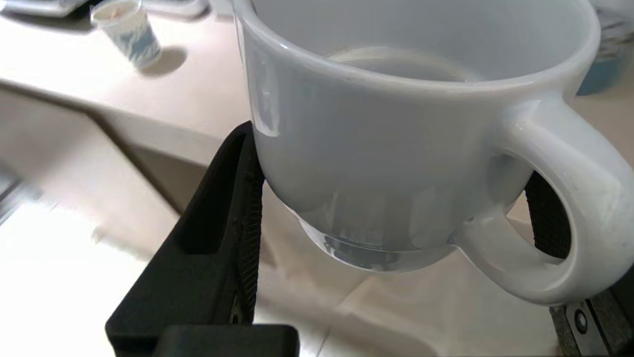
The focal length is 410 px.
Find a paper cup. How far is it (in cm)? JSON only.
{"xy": [126, 29], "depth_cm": 59.6}
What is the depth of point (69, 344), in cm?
124.3
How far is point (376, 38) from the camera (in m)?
0.138
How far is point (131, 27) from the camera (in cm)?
59.9
